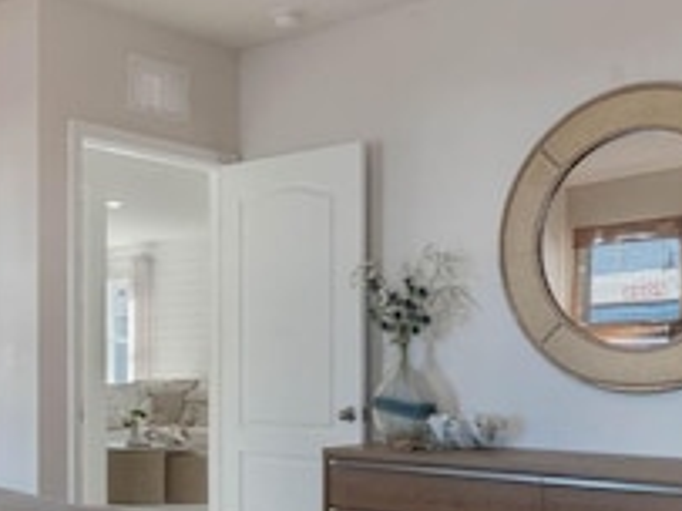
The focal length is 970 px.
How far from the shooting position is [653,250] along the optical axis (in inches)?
130

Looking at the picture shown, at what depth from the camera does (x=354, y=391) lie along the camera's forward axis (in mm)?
3865

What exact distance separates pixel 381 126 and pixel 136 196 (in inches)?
137

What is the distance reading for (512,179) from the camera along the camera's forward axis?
144 inches

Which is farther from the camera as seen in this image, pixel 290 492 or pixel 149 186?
pixel 149 186

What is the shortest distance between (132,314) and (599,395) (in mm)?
6350

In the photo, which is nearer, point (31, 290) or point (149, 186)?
point (31, 290)

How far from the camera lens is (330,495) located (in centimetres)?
346

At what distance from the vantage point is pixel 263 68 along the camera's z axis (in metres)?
4.47

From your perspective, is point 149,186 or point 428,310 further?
point 149,186

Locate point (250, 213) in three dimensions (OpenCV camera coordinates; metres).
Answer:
(-0.40, -0.17, 4.28)

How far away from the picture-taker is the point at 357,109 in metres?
4.12

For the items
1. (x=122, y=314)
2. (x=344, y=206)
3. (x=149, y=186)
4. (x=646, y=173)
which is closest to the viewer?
(x=646, y=173)

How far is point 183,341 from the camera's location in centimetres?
882

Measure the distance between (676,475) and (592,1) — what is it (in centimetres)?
169

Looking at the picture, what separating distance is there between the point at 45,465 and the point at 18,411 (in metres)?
0.24

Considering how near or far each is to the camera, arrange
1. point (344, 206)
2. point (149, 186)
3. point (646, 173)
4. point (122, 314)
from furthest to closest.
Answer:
point (122, 314), point (149, 186), point (344, 206), point (646, 173)

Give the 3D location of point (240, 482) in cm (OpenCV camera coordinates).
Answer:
(-45, 100, 418)

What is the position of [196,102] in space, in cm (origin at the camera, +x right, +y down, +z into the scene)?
(-64, -66, 433)

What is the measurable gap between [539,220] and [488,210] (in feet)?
0.75

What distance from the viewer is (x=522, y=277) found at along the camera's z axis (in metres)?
3.56

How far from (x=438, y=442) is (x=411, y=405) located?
6.8 inches

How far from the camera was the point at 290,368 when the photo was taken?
4.09m
